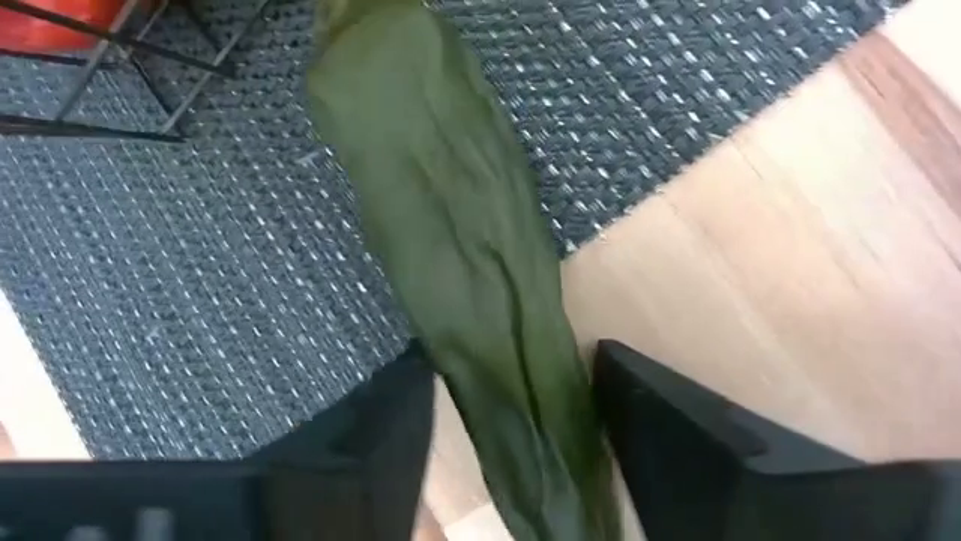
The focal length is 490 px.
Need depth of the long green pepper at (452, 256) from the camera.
It's roughly 0.104 meters from the lens.
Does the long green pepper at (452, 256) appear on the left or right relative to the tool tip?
Hmm, left.
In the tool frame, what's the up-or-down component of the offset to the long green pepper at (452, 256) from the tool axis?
You need 0.023 meters up.
